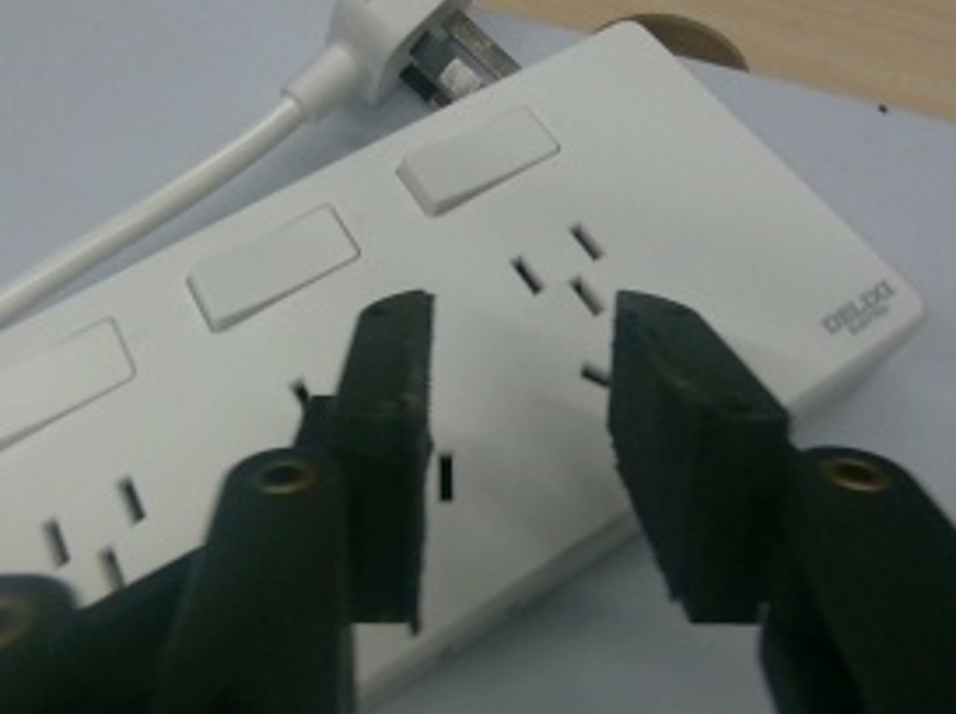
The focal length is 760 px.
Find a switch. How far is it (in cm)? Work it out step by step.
Position in the image: (463, 162)
Edge pixels: (412, 191), (538, 123)
Size in the image = sqrt((538 - 412)**2 + (191 - 123)**2) = 143 px
Physical size ~ 2.9 cm
Distance from the camera = focal length * physical size / size in the image = 760 * 2.9 / 143 = 15.4 cm
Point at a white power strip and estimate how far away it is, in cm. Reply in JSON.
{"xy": [586, 183], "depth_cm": 14.2}
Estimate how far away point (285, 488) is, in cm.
6.9
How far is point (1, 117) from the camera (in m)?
0.192
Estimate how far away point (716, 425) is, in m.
0.071
